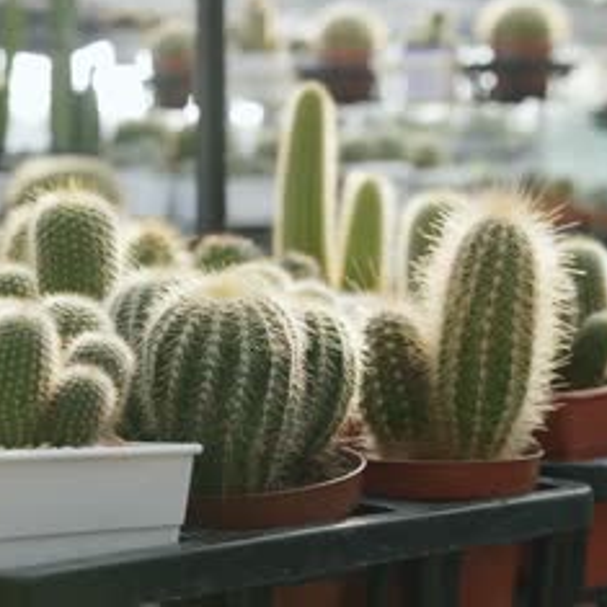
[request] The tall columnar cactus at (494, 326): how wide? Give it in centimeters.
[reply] Roughly 7 centimeters
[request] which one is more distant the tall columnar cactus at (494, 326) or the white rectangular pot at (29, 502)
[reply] The tall columnar cactus
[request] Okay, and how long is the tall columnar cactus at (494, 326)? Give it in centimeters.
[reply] Roughly 14 centimeters
